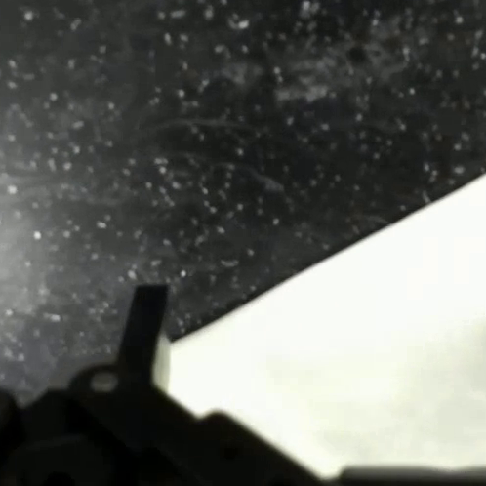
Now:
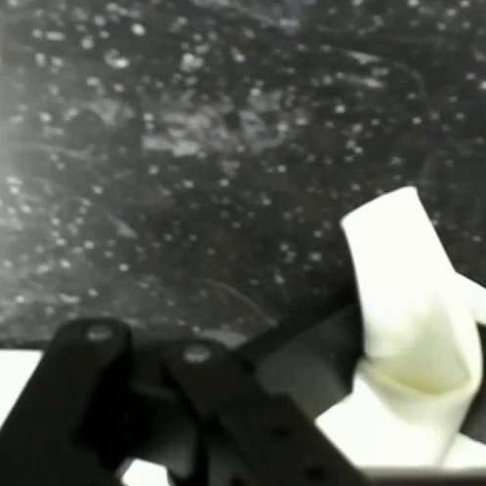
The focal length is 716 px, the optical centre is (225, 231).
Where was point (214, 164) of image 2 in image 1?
[346, 101]
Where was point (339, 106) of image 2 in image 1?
[457, 18]
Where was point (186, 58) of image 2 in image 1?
[304, 5]
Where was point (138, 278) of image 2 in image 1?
[291, 229]
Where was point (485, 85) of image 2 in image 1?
out of view
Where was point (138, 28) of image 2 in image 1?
out of view
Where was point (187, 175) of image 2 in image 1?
[323, 118]
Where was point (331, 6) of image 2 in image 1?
out of view
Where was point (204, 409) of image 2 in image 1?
on the gripper
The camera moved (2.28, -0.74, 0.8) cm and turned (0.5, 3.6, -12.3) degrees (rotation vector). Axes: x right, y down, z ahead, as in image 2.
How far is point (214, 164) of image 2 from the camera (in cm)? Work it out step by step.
In image 1: (346, 101)
Lens distortion: small
Corrected for the turn = (346, 101) rotated by (-0.5, -3.6, 12.3) degrees = (324, 132)
Parallax in x = 324 − 214 = 110 px
Pixels from centre = 324 − 225 = 99 px
Depth = (focal length × move right − pixels from centre × move ahead) ÷ parallax = (716 × 2.28 − 99 × 0.8) ÷ 110 = (1632.48 − 79.2) ÷ 110 = 1553.28 ÷ 110 = 14.1 cm
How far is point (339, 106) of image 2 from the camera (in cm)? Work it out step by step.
In image 1: (457, 18)
Lens distortion: small
Corrected for the turn = (457, 18) rotated by (-0.5, -3.6, 12.3) degrees = (446, 77)
Parallax in x = 446 − 339 = 107 px
Pixels from centre = 446 − 225 = 221 px
Depth = (focal length × move right − pixels from centre × move ahead) ÷ parallax = (716 × 2.28 − 221 × 0.8) ÷ 107 = (1632.48 − 176.8) ÷ 107 = 1455.68 ÷ 107 = 13.6 cm
